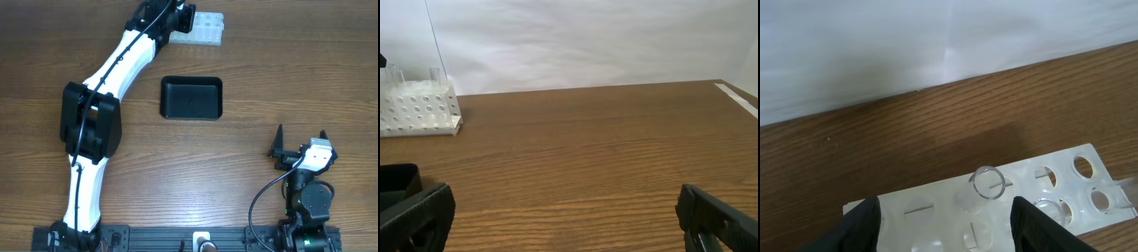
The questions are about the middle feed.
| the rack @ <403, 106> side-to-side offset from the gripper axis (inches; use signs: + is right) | -11.7 |
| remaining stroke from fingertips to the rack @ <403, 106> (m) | 0.305 |
